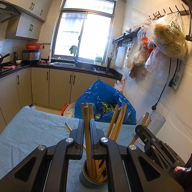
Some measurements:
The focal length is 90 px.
Input: How far does pixel (149,83) lie from the point of view of this shot? (Unit: m) A rough figure will do.
Output: 0.7 m
Input: quick check: pixel (95,109) or the desk at (31,133) closer to cam?
Output: the desk at (31,133)
Input: Distance between the desk at (31,133) and pixel (149,83) please
(Unit: m) A rough figure will do.
Output: 0.9 m
Input: Which of pixel (89,55) and pixel (38,89) is at the greater distance from the camera?
Output: pixel (89,55)
Input: Who's closer to the camera, pixel (45,42) or pixel (47,70)?
Output: pixel (47,70)
